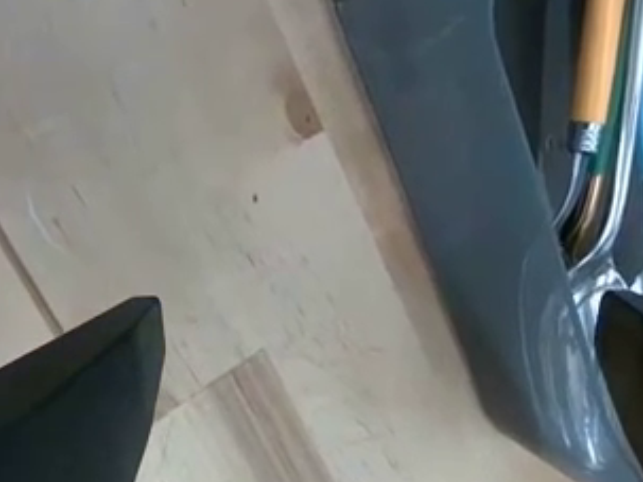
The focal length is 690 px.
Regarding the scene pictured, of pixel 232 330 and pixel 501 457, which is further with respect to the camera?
pixel 501 457

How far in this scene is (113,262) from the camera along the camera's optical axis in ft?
0.55

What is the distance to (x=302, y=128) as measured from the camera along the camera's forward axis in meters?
0.19

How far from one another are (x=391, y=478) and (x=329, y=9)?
5.49 inches

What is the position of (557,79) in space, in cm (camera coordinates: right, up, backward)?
(7.8, 5.4, -22.7)

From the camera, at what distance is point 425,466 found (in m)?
0.22

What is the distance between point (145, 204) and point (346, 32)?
2.91 inches

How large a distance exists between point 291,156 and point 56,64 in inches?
2.51

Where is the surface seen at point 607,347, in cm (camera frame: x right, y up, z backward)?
(4.3, -1.6, -10.5)

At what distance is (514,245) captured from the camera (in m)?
0.18

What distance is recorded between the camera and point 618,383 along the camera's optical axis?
0.10 m

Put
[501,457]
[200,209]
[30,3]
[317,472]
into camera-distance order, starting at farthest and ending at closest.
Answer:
[501,457], [317,472], [200,209], [30,3]

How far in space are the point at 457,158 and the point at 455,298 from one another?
0.167 feet

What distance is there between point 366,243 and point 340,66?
5.1 cm

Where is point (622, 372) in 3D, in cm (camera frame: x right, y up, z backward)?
(4.5, -1.9, -10.2)

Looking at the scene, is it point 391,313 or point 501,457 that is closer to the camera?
point 391,313

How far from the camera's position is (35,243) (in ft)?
0.52

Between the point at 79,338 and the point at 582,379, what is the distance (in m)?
0.15

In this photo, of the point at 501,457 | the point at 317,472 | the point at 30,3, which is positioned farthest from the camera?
the point at 501,457

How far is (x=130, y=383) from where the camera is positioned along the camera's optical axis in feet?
0.30

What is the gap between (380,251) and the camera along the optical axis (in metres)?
0.20

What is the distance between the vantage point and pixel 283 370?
0.19 metres

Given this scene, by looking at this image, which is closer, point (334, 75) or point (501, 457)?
point (334, 75)
